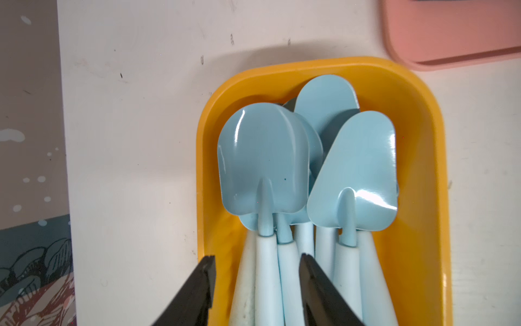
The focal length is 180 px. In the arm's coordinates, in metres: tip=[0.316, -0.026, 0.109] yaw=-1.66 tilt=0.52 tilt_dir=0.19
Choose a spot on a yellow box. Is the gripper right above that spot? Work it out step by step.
Yellow box: at (417, 197)
Going straight down, the gripper lands at: (268, 225)
Gap right in the picture ~ 0.105 m
Gap up in the picture ~ 0.025 m
Picture right, in the arm's axes = (cos(yaw), sin(yaw)) = (cos(-1.66), sin(-1.66)) = (-0.089, -0.996)
Picture up, in the arm's axes = (-sin(yaw), cos(yaw)) = (0.996, -0.089)
Move = gap right * picture right + gap up * picture up = 0.105 * (-0.089, -0.996) + 0.025 * (0.996, -0.089) = (0.016, -0.107) m
Goal = tip + move = (0.316, -0.026) + (0.016, -0.107) = (0.332, -0.133) m
Distance to move = sqrt(0.016**2 + (-0.107)**2) = 0.108 m
Lined up (within 0.02 m)? 0.108 >= 0.02, so no
